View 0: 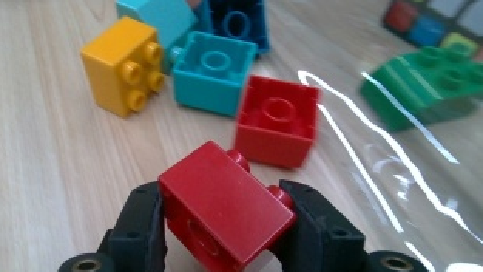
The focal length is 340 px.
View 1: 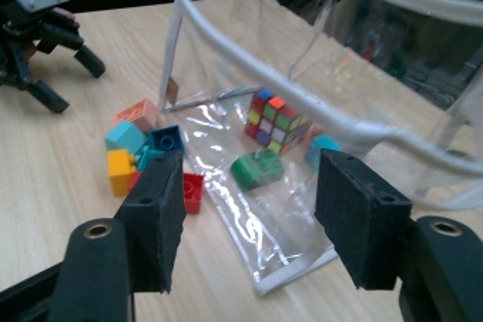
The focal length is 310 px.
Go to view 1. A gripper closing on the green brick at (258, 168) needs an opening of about 3.5 cm.
